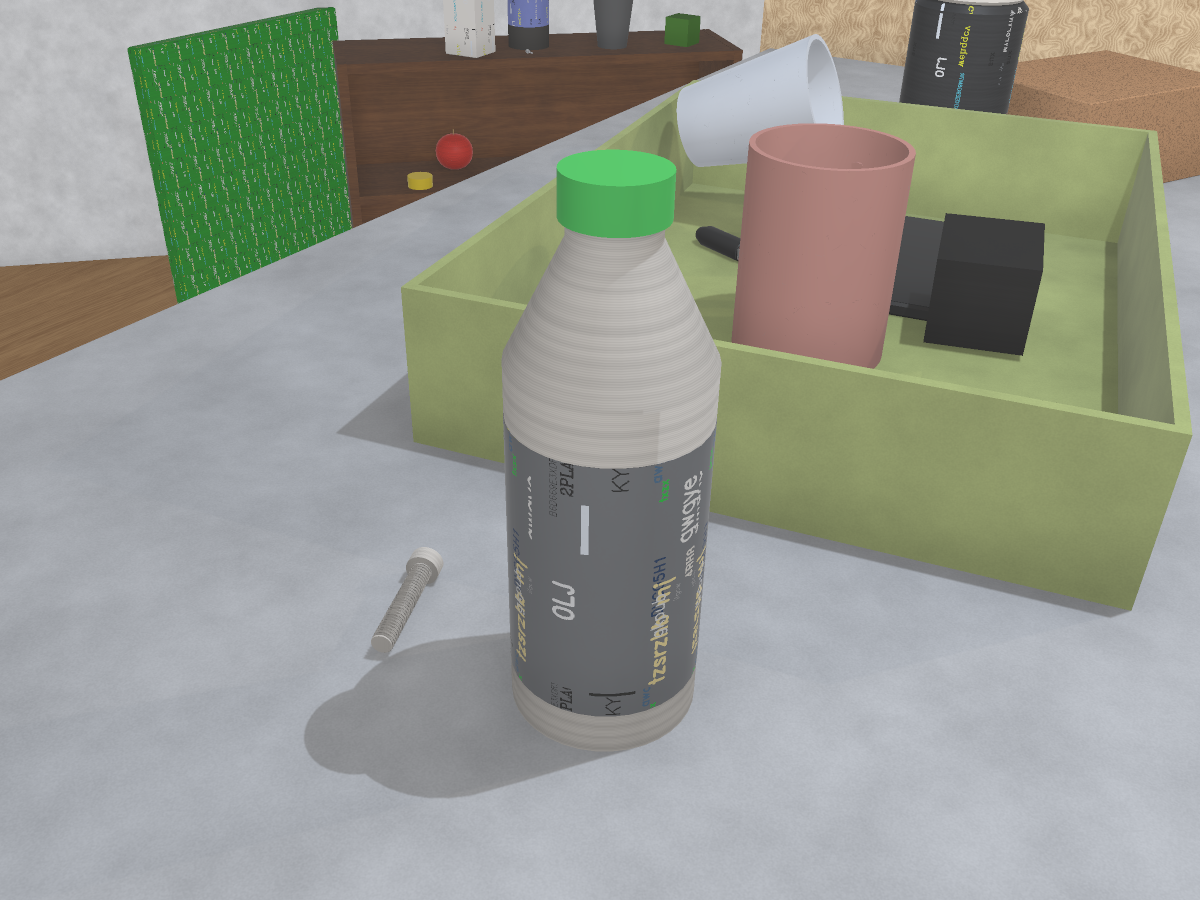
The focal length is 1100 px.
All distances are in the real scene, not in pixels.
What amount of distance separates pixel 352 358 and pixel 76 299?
2.558m

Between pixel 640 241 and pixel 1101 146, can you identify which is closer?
pixel 640 241

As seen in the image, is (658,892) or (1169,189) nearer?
(658,892)

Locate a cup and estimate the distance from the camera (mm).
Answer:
[758, 101], 656 mm

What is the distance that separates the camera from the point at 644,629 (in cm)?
31.9

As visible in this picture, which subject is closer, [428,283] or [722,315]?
[428,283]

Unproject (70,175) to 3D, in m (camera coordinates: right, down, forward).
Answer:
(-1.388, -0.720, 2.897)

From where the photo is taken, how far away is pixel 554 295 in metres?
0.283

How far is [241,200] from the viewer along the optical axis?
275.5 centimetres

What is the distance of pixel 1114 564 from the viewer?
15.68 inches

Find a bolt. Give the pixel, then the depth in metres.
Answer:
[407, 597], 0.389 metres

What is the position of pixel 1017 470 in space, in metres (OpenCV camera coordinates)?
(0.149, 0.007, 0.395)

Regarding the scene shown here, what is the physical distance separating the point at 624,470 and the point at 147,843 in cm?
17.1

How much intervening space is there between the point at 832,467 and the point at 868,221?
5.65 inches

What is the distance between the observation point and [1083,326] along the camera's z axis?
1.994 ft

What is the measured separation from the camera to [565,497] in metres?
0.295

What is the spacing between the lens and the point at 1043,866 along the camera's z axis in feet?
1.013

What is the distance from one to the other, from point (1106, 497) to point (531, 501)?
8.40 inches

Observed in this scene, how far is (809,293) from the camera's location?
1.717ft
